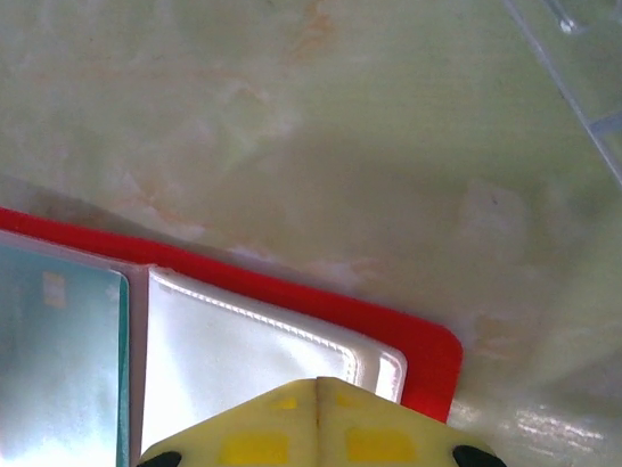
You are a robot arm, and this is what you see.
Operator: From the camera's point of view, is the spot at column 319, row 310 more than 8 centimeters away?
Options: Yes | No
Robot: Yes
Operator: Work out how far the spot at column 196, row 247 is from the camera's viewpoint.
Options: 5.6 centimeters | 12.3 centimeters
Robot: 12.3 centimeters
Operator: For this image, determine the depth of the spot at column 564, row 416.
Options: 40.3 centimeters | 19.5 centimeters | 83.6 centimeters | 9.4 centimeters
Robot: 9.4 centimeters
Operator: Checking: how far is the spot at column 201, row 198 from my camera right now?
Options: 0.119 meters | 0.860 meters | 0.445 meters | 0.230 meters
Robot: 0.119 meters
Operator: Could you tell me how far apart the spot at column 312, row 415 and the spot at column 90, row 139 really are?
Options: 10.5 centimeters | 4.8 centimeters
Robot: 10.5 centimeters
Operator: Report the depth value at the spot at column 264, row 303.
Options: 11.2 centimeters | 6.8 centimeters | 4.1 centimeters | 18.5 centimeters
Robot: 11.2 centimeters
